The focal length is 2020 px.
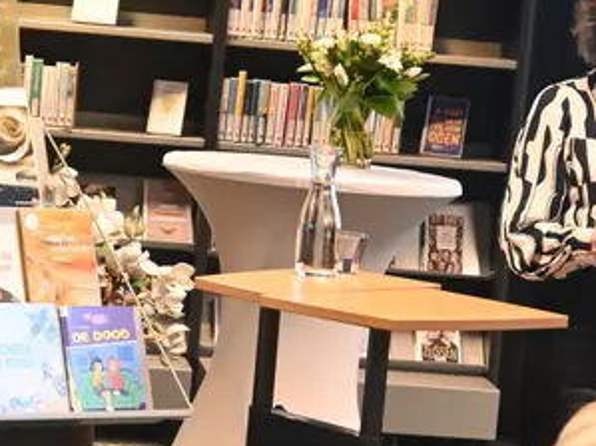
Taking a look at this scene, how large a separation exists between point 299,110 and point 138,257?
328 cm

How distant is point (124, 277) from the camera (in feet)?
13.5

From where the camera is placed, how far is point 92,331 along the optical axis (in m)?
3.89

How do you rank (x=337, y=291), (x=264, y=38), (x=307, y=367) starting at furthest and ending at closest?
(x=264, y=38)
(x=307, y=367)
(x=337, y=291)

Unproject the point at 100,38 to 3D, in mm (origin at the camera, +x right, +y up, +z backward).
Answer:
(-732, 683, -7532)

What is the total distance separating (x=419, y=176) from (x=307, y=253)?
1.60 metres

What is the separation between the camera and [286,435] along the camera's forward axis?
13.5 feet

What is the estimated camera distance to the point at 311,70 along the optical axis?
5.51m

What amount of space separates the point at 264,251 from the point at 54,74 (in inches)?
76.2

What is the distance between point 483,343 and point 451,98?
0.92m

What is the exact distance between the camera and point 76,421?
151 inches

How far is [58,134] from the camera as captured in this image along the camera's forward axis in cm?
724

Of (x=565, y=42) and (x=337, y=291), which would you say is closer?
(x=337, y=291)

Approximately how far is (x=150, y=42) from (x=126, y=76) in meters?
0.15

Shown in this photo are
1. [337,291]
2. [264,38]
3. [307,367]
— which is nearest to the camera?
[337,291]

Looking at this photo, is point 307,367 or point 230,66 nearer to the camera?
point 307,367

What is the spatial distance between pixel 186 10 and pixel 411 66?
7.36ft

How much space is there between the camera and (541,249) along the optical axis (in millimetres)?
4327

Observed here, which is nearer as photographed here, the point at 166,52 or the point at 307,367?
the point at 307,367

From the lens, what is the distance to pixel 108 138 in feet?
23.5

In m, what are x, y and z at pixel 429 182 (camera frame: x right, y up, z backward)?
(0.37, 0.12, -5.70)

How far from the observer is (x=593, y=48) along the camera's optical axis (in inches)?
180

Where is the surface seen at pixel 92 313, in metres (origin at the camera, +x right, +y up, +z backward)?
(-0.40, -0.18, -3.90)
